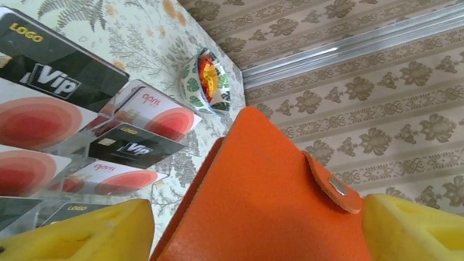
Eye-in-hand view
What's the sideways correction so the jaws line up with the credit cards at [58, 72]? Answer in a sentence. The lateral offset of the credit cards at [58, 72] from the gripper fingertips is 12.0 cm to the left.
How much approach distance remains between the fingertips and the credit cards at [58, 72]? Answer in a sentence. Depth-wise, along the approach, the credit cards at [58, 72] lie in front of the fingers by 10.3 cm.
